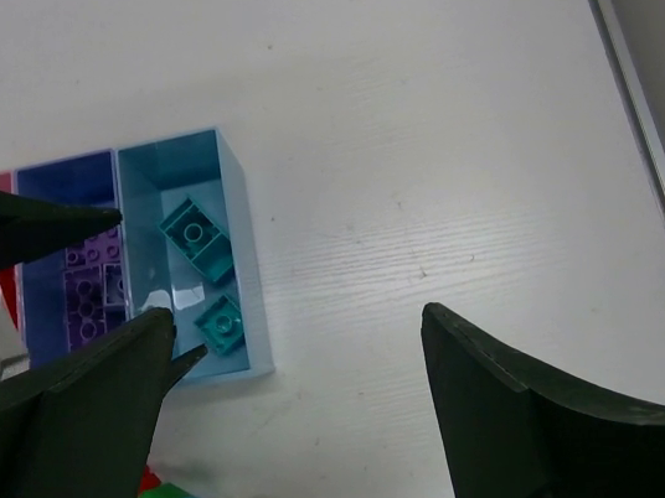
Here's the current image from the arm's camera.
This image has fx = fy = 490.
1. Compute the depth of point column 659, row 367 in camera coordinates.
approx. 0.346 m
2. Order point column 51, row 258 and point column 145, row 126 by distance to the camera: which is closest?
point column 51, row 258
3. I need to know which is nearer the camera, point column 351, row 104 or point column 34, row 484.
point column 34, row 484
